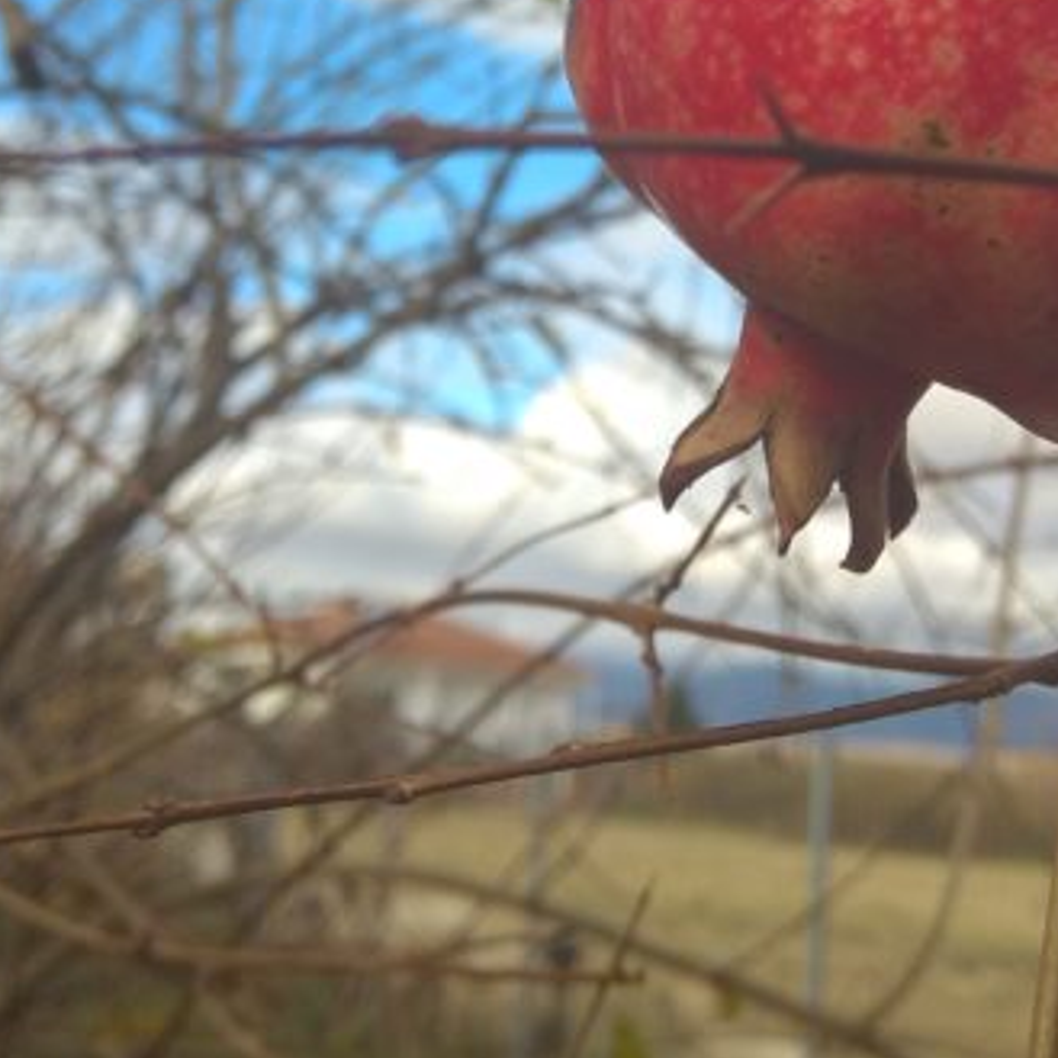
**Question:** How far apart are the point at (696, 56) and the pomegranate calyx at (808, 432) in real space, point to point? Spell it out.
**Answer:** fifty millimetres

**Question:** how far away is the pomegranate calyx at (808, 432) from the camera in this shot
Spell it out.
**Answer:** three hundred thirty-seven millimetres

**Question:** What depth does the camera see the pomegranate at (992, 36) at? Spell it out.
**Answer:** two hundred ninety-seven millimetres

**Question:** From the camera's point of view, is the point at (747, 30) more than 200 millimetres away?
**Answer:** yes

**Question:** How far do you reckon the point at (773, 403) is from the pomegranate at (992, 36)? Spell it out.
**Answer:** fifty-seven millimetres

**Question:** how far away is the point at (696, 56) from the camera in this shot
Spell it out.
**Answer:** three hundred seven millimetres

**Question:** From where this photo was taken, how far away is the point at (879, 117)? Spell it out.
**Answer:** two hundred ninety-eight millimetres

